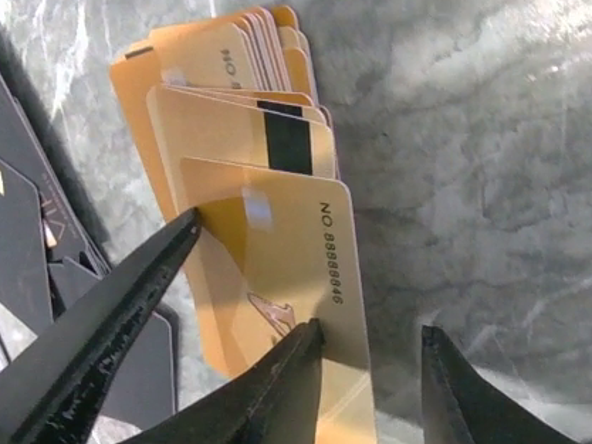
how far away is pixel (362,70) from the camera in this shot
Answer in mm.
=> Around 133 millimeters
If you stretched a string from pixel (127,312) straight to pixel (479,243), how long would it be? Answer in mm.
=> Around 78 millimeters
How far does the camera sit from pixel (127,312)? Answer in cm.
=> Around 14.0 centimeters
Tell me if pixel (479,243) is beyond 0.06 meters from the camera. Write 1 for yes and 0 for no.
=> 1
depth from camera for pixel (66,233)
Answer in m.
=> Around 0.244 meters
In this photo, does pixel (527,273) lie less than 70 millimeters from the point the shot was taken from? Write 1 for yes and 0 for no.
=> 0
